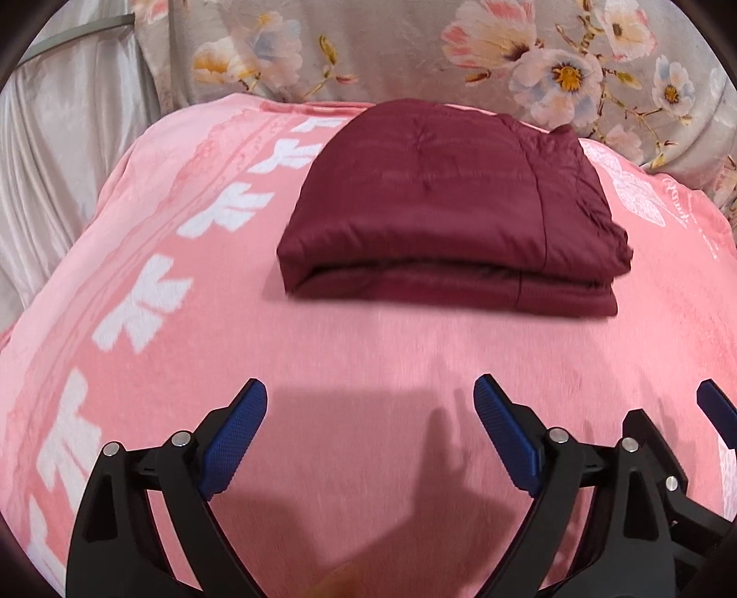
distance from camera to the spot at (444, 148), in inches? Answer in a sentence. Relative to the camera, the spot at (444, 148) sits at a depth of 7.0 in.
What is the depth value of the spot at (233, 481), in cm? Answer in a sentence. The spot at (233, 481) is at a depth of 10.7 cm.
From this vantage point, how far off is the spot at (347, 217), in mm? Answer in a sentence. From the lens, the spot at (347, 217) is about 148 mm away.
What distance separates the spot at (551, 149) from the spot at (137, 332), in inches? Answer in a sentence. A string stretched from the spot at (551, 149) to the spot at (137, 332) would measure 14.7 in.
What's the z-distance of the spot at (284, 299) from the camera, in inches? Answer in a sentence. Along the camera's viewing axis, the spot at (284, 299) is 7.4 in out.
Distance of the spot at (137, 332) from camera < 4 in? No.
